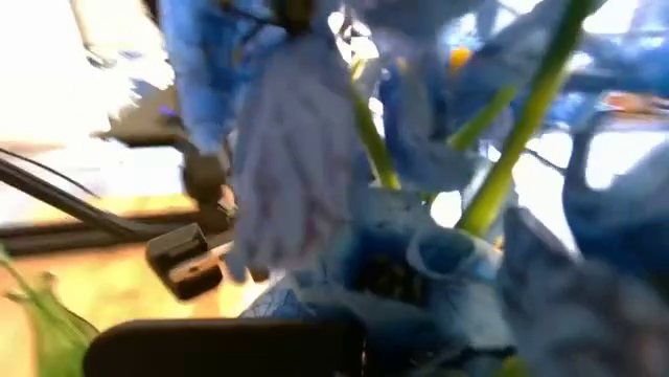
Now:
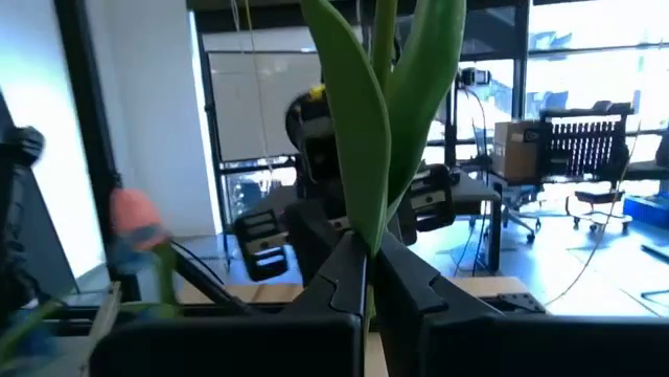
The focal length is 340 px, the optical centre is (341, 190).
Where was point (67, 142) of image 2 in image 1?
out of view
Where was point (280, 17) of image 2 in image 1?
out of view
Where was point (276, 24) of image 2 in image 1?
out of view
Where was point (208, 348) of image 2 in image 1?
on the gripper
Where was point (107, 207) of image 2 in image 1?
out of view
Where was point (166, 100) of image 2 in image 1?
out of view
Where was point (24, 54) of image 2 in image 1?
out of view
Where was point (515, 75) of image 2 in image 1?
out of view
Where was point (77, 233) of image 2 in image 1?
out of view
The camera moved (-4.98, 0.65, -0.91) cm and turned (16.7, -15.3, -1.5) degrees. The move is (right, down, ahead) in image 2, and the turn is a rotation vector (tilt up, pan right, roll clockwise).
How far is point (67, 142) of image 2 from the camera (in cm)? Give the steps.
Same point in image 1: out of view, so can't triangulate
Estimated depth ≈ 267.7 cm
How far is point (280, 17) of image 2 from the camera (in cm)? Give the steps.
Same point in image 1: out of view, so can't triangulate
Estimated depth ≈ 288.3 cm
